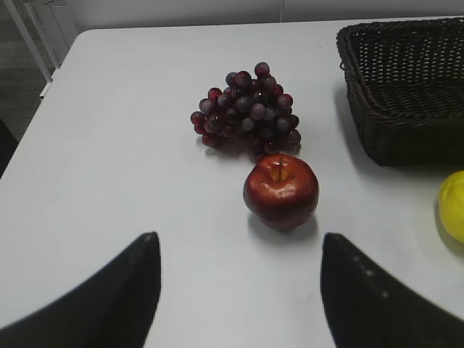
If the robot picked up the dark red apple, would it need to carry it left or right to reach the basket located at (406, 95)?
Options: right | left
right
In camera-relative terms, what left/right, up/down and forward/back movement carries the grape located at (248, 112) to the position of the dark red apple located at (280, 191)?
Options: 1 inch right; 4 inches up; 4 inches back | 1 inch left; 4 inches up; 4 inches back | 1 inch left; 4 inches down; 4 inches back | 1 inch right; 4 inches down; 4 inches back
1 inch right; 4 inches down; 4 inches back
Is the dark red apple too wide for a 1.4 inches grip?
Options: No | Yes
Yes
When the basket located at (406, 95) is moved over to the dark red apple, does it end up farther from the camera or closer to it?
Options: farther | closer
closer
Is the dark red apple down or up from the basket located at (406, 95), going by the image?
Options: down | up
down
